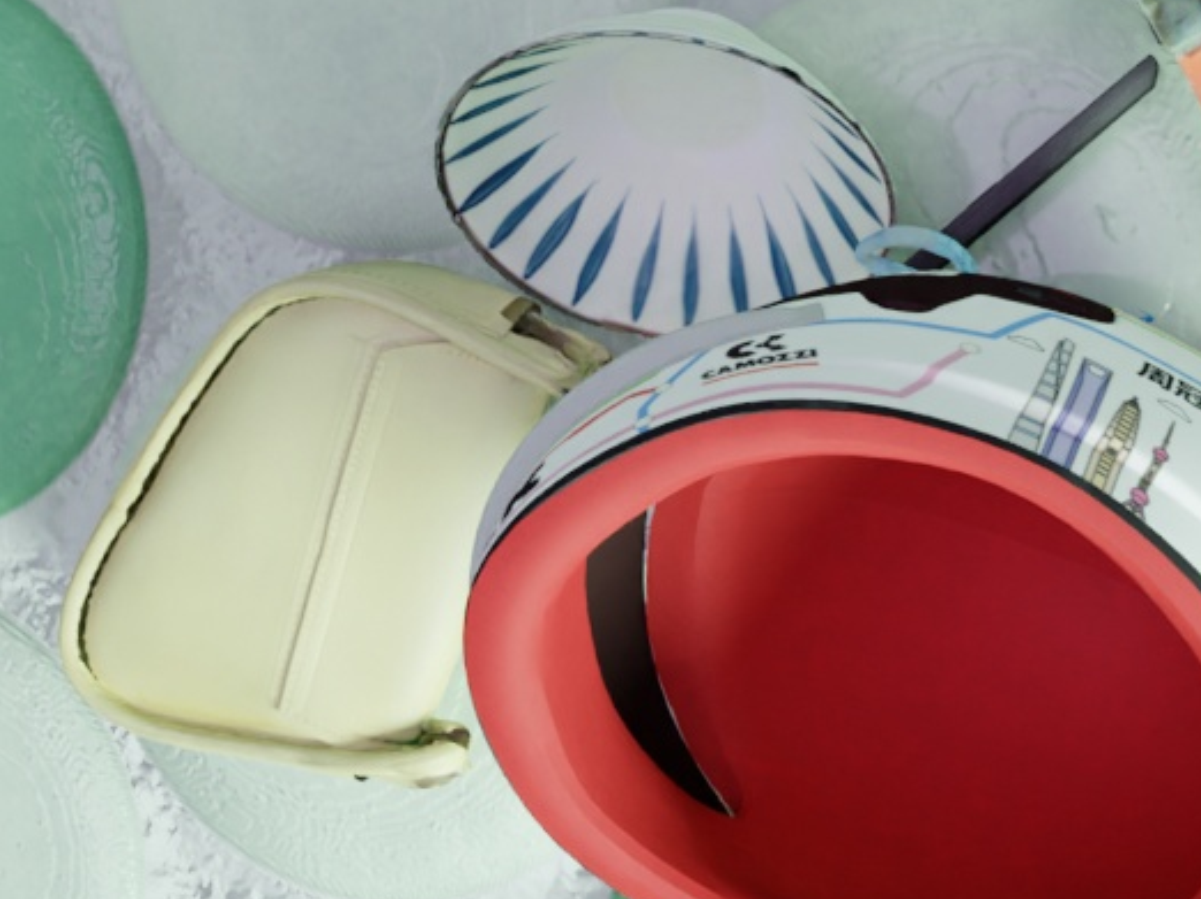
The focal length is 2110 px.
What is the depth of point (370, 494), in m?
0.833
